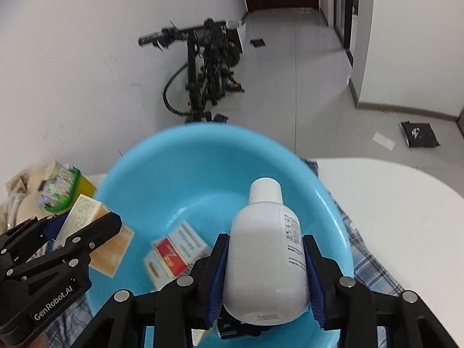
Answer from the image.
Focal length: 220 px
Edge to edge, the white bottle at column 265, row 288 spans 1.4 in.
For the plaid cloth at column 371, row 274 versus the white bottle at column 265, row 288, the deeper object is the plaid cloth.
